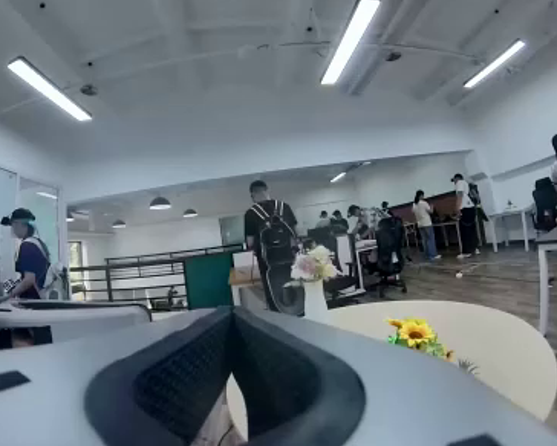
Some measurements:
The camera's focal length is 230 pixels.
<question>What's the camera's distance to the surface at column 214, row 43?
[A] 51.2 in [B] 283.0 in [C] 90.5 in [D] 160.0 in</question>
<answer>C</answer>
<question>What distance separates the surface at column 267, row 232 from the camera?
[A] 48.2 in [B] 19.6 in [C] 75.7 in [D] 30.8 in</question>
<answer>C</answer>
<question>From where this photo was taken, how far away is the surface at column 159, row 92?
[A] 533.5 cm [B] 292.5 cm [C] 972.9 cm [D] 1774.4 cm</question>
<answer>B</answer>
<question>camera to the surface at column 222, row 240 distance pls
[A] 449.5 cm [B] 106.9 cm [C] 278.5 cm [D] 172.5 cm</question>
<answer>A</answer>
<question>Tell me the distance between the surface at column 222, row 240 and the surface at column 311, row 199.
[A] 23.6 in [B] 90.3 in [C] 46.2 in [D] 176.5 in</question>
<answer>B</answer>
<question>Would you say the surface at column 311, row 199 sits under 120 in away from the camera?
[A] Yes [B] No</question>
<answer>B</answer>
